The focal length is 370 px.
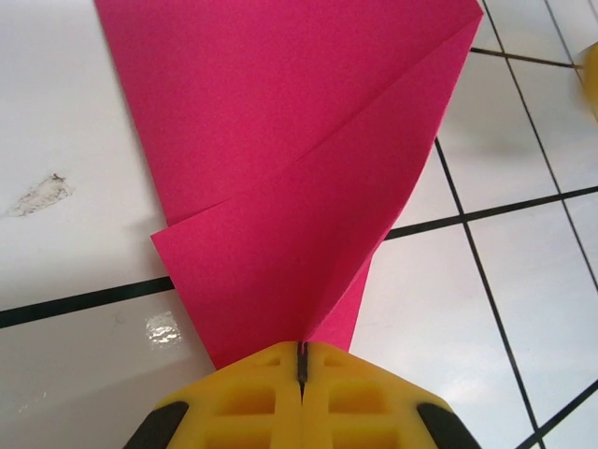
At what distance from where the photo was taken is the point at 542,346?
17.9 cm

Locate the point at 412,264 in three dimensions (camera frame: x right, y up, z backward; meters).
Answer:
(0.048, -0.016, -0.153)

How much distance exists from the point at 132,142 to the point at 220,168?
28 mm

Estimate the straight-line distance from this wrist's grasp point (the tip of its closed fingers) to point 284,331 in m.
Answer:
0.02

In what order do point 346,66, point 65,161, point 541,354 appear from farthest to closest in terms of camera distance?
1. point 541,354
2. point 346,66
3. point 65,161

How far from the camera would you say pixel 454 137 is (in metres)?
0.19

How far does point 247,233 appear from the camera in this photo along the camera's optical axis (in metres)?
0.12

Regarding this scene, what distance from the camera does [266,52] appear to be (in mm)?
140

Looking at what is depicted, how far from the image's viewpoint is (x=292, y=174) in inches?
5.16

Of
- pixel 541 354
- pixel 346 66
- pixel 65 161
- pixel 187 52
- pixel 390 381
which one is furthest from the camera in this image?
pixel 541 354

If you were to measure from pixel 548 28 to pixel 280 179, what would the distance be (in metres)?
0.30

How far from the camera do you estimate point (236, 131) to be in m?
0.13

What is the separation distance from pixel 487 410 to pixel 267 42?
17.2 cm

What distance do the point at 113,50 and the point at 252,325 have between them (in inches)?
3.82

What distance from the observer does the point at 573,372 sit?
0.607 ft

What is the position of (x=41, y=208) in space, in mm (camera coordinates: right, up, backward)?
(-67, 5, -96)

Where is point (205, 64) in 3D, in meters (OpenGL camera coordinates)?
(-0.032, 0.056, -0.128)

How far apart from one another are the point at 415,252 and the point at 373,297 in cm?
3.1

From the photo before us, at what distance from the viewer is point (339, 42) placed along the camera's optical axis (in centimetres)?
15.5

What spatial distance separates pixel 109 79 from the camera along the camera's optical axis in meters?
0.11

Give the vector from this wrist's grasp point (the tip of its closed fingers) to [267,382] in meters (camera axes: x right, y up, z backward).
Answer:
(-0.007, 0.004, 0.022)

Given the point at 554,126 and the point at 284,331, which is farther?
the point at 554,126

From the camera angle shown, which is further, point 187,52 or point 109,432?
point 187,52

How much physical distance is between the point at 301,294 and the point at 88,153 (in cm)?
7.5

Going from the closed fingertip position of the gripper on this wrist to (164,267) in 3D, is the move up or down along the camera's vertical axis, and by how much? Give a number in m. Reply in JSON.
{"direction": "up", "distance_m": 0.022}

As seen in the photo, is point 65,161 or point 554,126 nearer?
point 65,161

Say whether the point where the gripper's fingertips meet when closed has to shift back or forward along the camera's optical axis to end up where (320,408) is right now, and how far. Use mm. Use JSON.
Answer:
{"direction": "back", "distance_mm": 31}
